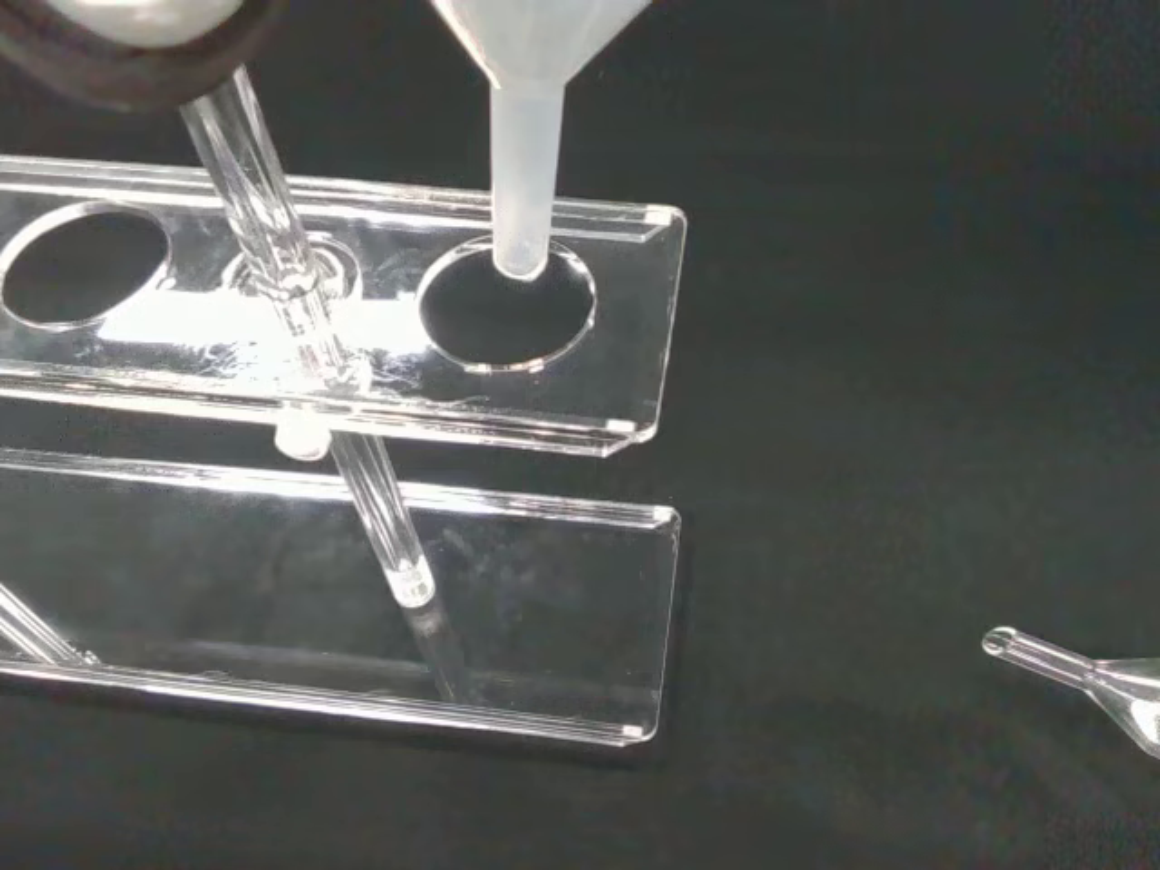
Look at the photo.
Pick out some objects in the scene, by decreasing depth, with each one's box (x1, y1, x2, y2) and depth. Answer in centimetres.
clear glass funnel: [982, 627, 1160, 758]; 38.1 cm
clear acrylic rack: [0, 158, 685, 457]; 27.8 cm
glass tube: [181, 69, 435, 607]; 24.2 cm

